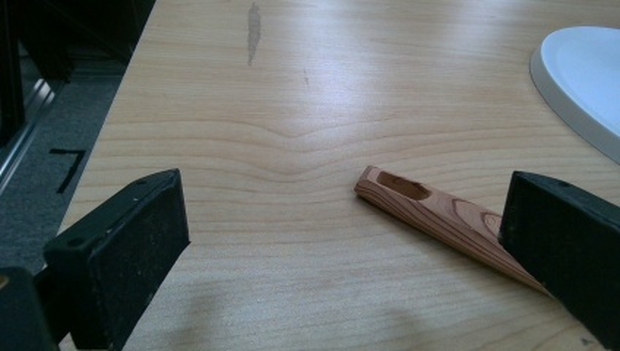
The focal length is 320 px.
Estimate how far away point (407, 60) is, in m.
0.23
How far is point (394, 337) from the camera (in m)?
0.11
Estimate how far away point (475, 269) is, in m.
0.13
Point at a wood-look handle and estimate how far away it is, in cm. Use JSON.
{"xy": [451, 218], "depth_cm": 12.7}
